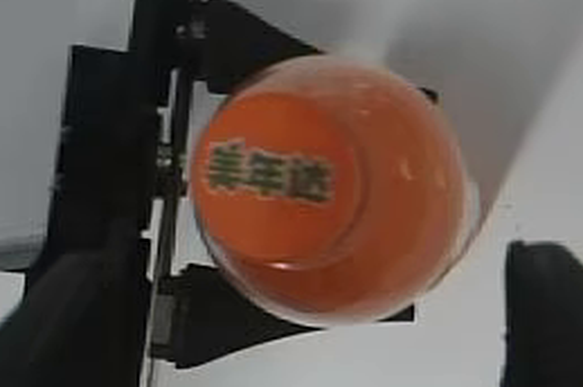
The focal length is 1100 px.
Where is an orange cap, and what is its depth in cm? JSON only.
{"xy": [280, 169], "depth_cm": 19.0}
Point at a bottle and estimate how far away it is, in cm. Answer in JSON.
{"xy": [334, 196], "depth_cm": 19.0}
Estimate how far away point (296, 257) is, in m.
0.190
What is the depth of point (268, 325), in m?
0.317
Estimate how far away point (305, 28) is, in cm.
44.1
